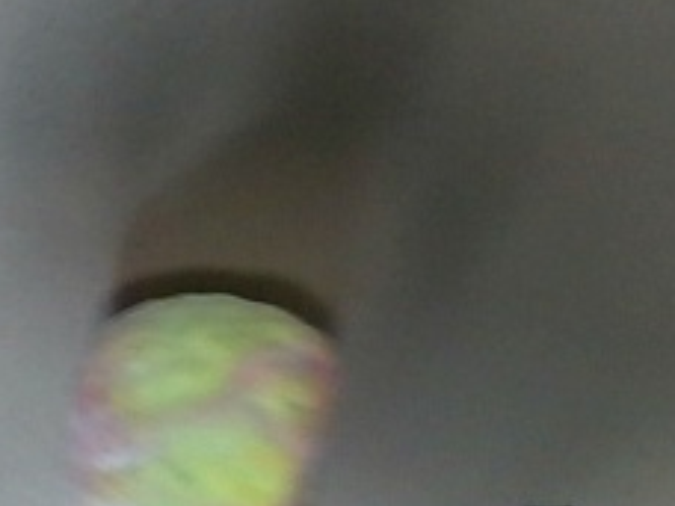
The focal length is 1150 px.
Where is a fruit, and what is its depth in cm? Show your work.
Pixel: (202, 451)
Edge pixels: (78, 406), (314, 464)
Size in pixels = √((314 - 78)² + (464 - 406)²) = 243 px
Physical size ≈ 5.8 cm
Depth = focal length × physical size / size in pixels = 1150 × 5.8 / 243 = 27.4 cm
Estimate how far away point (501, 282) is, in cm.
27.9
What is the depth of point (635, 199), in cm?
26.4
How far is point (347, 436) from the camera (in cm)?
31.4
